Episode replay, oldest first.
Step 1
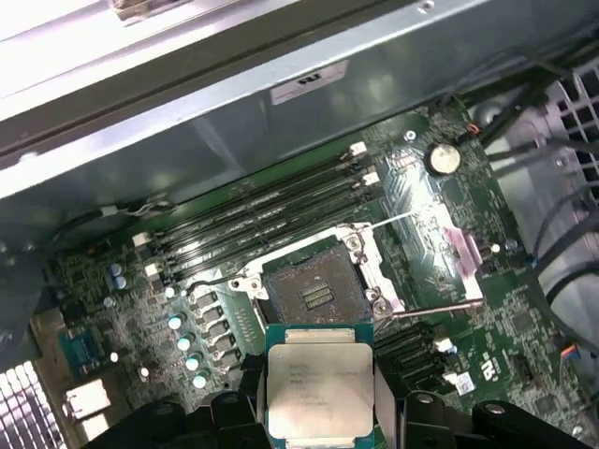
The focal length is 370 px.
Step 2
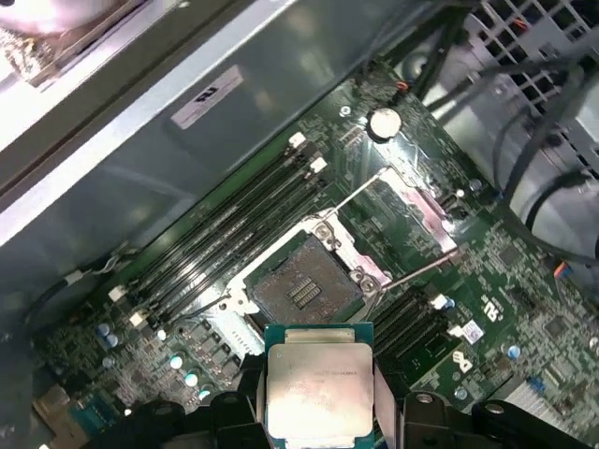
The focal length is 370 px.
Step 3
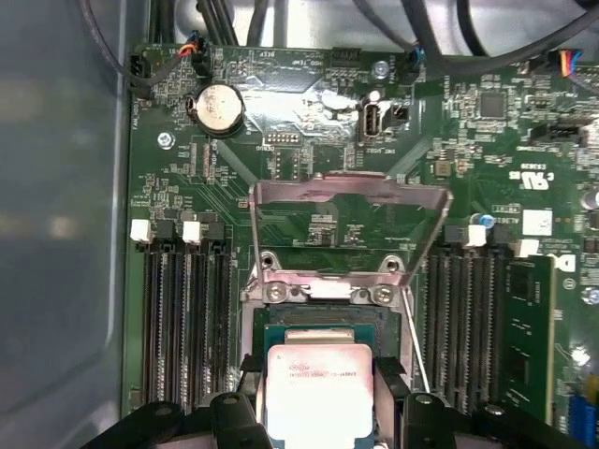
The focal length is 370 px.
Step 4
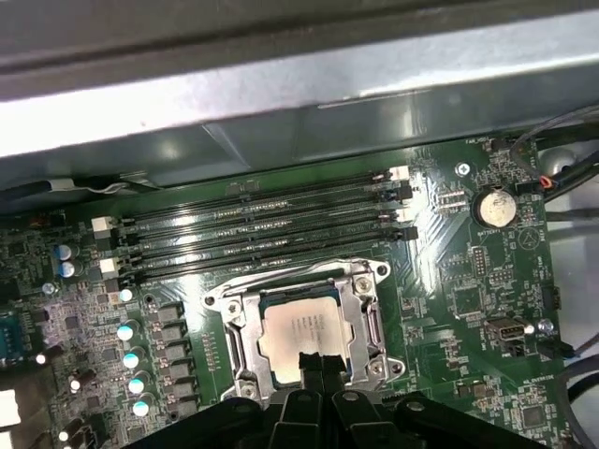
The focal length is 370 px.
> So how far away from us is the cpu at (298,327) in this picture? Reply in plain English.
It's about 0.196m away.
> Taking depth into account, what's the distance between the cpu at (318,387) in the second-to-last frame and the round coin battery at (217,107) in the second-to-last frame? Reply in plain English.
Approximately 0.123m.
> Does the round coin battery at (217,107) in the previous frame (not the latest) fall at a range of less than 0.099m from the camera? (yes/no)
no
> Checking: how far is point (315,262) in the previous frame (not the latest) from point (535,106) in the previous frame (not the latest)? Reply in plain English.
About 0.124m.
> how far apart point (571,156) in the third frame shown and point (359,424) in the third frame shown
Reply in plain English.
About 0.152m apart.
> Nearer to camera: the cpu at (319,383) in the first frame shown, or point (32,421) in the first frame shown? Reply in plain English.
Going with the cpu at (319,383) in the first frame shown.
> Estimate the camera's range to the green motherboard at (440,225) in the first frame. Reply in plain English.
About 0.250m from the camera.
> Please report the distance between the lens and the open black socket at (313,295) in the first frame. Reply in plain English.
The open black socket at (313,295) in the first frame sits about 0.246m away.
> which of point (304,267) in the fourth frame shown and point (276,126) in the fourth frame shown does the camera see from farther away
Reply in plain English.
Point (304,267) in the fourth frame shown is further away.
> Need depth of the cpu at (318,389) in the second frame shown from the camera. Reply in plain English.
Approximately 0.145m.
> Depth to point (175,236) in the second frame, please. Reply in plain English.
Close to 0.247m.
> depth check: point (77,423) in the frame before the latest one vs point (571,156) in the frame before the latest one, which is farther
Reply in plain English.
Point (571,156) in the frame before the latest one is further.
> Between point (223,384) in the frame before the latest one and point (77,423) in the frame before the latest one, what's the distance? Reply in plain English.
It comes to 0.056m.
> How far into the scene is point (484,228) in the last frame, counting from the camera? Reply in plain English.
Roughly 0.205m.
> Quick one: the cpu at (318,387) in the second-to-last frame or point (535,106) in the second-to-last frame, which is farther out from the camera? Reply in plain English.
It's point (535,106) in the second-to-last frame.
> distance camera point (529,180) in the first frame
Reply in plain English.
Its depth is about 0.267m.
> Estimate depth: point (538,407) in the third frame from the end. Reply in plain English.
I'd estimate 0.243m.
